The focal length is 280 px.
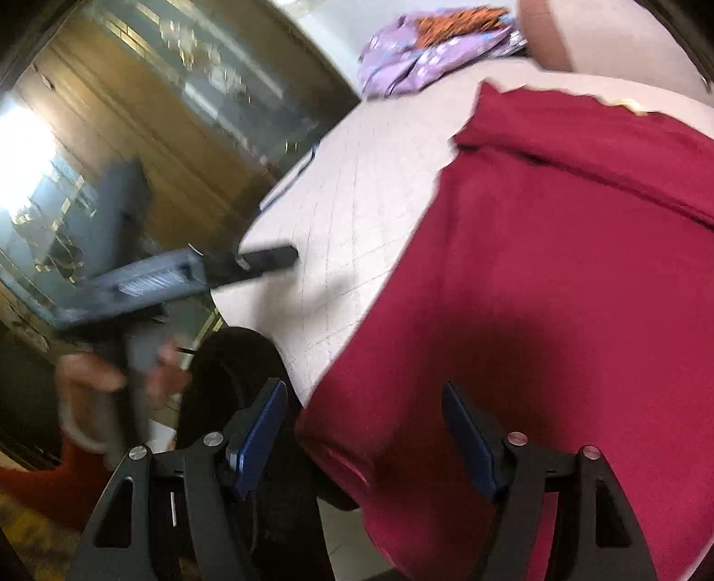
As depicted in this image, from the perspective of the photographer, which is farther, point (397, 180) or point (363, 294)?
point (397, 180)

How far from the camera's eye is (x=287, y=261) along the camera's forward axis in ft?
0.57

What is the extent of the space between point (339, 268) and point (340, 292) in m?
0.04

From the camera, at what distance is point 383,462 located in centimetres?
15.0

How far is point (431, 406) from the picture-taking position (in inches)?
6.22

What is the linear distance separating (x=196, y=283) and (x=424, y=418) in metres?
0.15

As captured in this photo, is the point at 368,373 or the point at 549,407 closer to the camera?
the point at 549,407

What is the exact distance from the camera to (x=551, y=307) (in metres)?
0.15

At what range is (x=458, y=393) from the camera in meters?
0.10

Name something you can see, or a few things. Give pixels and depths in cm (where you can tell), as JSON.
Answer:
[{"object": "red garment", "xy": [560, 279], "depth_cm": 15.4}, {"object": "glass cabinet", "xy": [127, 147]}]

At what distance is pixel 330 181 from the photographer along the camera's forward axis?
482mm

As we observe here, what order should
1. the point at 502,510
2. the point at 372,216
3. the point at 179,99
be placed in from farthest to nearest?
the point at 179,99 → the point at 372,216 → the point at 502,510

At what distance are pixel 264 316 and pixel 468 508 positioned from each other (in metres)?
0.31

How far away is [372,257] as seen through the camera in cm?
28.3

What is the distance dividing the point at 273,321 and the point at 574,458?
1.042ft

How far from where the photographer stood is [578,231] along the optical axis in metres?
0.16

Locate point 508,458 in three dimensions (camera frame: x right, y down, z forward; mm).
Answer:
(44, 48, 63)

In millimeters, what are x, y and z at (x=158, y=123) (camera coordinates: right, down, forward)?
(-672, -582, 653)
